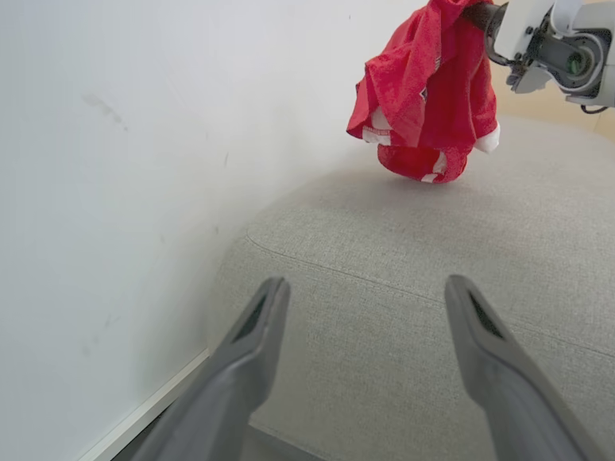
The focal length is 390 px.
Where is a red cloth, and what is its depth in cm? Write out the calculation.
Position in the image: (425, 107)
Opposite edges: (391, 39), (496, 136)
Span in pixels = sqrt((496 - 391)**2 + (136 - 39)**2) = 143 px
Actual span ~ 16.1 cm
Distance from the camera = focal length * actual span / span in pixels = 390 * 16.1 / 143 = 43.9 cm
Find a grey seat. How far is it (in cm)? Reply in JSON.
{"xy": [552, 225], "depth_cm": 41.0}
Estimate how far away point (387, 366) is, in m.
0.342
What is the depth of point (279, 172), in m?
0.670
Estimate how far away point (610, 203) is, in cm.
47.4
